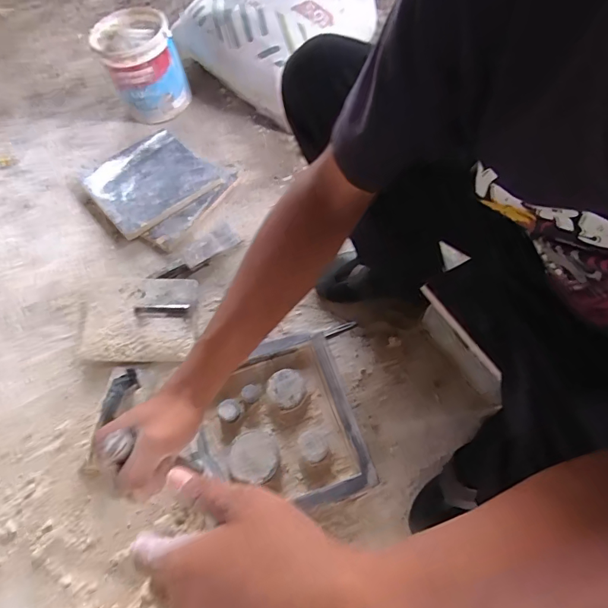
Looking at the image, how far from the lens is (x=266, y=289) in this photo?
1.322ft

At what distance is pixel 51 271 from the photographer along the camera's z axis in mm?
876

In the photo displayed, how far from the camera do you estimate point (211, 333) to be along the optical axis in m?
0.39

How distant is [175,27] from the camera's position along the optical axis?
111.1 centimetres

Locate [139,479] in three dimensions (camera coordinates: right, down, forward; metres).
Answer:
(-0.124, 0.132, 0.318)

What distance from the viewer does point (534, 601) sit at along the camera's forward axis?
18.9 centimetres

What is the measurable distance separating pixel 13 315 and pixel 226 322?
68.0 cm

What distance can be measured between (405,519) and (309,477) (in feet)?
0.60

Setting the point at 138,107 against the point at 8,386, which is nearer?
the point at 8,386

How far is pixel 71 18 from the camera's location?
52.30 inches

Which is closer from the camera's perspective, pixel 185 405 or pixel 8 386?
pixel 185 405

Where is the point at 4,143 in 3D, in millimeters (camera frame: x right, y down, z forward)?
(-763, -409, 1074)

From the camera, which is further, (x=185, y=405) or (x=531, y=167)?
(x=185, y=405)

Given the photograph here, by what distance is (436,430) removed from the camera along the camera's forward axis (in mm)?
715

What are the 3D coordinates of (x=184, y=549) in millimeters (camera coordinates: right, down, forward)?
(-59, 122, 209)

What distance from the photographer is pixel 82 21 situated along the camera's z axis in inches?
53.00

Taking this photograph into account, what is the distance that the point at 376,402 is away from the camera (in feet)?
2.43

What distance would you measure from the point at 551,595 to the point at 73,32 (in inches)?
65.96

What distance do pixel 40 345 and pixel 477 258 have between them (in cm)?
80.8

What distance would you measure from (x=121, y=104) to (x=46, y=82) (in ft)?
0.85

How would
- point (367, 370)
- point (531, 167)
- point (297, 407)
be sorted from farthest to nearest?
point (367, 370), point (297, 407), point (531, 167)

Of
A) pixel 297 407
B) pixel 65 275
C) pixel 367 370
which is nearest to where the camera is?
pixel 297 407

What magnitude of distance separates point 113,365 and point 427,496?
1.956ft
